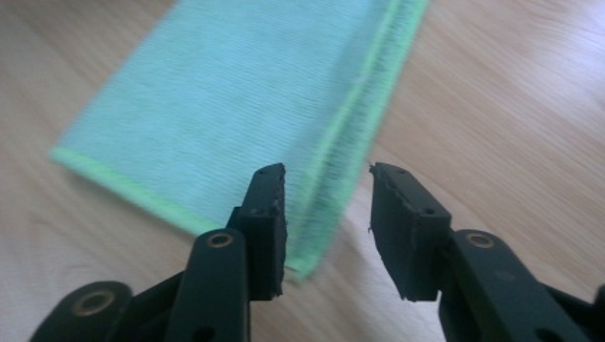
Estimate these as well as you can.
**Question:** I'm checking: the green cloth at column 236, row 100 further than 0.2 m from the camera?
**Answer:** no

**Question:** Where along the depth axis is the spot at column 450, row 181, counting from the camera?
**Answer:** approximately 0.14 m

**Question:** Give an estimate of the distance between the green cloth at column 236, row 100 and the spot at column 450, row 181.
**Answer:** approximately 0.11 m

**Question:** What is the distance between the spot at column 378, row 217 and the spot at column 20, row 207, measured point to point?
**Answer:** approximately 0.15 m

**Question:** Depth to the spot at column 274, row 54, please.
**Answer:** approximately 0.17 m

